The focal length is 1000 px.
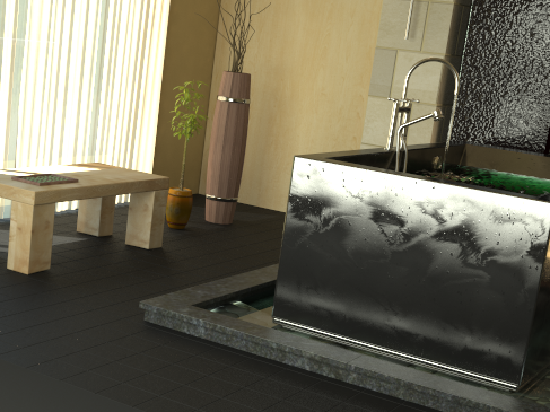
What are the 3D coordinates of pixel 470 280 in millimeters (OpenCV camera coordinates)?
(739, 286, 3883)

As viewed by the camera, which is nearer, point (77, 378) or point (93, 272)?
point (77, 378)

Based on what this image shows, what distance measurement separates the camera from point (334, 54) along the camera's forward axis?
704 cm

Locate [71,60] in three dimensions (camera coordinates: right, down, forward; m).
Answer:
(-1.22, -0.88, 6.00)

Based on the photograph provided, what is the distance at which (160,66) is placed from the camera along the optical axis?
686 centimetres

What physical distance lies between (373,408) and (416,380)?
0.69ft

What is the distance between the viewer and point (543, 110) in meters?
6.10

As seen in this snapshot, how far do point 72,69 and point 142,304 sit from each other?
7.73ft

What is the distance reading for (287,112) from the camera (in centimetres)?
724

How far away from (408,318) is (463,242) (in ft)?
1.26

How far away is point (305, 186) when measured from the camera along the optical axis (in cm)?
418

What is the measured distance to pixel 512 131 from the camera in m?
6.20

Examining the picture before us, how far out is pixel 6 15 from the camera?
547 cm

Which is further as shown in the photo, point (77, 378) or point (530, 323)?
point (530, 323)

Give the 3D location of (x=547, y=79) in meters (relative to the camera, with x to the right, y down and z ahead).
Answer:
(1.58, -0.73, 6.08)

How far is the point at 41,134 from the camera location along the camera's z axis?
232 inches

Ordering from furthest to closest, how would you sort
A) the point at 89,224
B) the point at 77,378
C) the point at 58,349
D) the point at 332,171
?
the point at 89,224, the point at 332,171, the point at 58,349, the point at 77,378

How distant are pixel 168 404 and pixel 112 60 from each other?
139 inches

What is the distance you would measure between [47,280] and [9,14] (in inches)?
67.6

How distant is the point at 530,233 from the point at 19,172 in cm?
260

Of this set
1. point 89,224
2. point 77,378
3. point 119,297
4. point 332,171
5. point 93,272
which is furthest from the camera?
point 89,224

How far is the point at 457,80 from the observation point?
4.98 meters

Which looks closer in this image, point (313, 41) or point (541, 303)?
point (541, 303)
